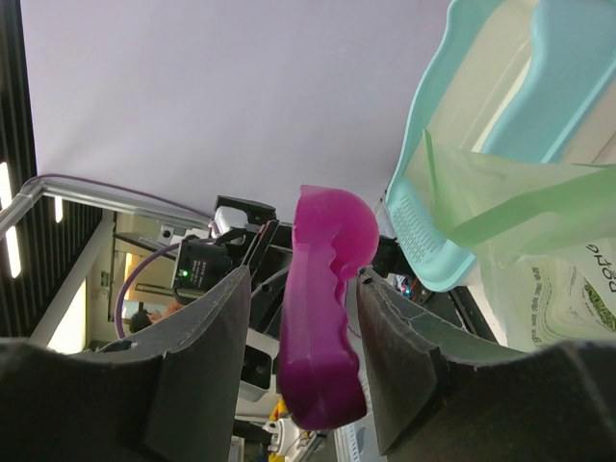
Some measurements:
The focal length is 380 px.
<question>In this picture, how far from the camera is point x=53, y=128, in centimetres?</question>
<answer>Point x=53, y=128 sits about 90.7 centimetres away.</answer>
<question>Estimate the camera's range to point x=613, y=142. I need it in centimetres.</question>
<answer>It's about 47.5 centimetres away.</answer>
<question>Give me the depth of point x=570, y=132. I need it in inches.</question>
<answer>Around 17.3 inches.</answer>
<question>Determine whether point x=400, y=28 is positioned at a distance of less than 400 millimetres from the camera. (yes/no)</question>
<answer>no</answer>
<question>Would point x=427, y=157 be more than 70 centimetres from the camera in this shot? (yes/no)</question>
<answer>no</answer>
